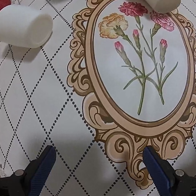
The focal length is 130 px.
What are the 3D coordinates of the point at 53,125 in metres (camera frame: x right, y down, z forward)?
(-0.063, 0.039, 0.171)

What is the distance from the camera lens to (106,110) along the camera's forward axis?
165mm

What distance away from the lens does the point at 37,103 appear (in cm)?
17.9

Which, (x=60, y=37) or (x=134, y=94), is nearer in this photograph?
(x=134, y=94)

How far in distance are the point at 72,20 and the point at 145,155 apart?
0.227 meters

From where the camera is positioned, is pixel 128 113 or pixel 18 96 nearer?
pixel 128 113

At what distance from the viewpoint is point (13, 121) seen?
0.182 meters

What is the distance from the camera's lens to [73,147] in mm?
163

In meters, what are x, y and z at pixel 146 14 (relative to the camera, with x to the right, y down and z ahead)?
(0.084, -0.148, 0.176)

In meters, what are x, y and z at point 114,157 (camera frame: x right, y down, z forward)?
(0.022, 0.079, 0.155)

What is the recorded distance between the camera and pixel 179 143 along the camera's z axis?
0.145 metres

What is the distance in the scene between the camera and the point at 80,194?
15.1cm

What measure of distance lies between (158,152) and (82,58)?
6.73 inches

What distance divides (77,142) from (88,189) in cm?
7.7

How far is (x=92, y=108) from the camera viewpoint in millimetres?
167

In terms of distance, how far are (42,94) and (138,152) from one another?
0.527 feet

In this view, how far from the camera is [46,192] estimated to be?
0.512 ft

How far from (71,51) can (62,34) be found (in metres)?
0.042

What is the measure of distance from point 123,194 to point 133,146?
77 mm

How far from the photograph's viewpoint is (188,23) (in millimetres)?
165

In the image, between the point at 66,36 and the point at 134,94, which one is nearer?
the point at 134,94
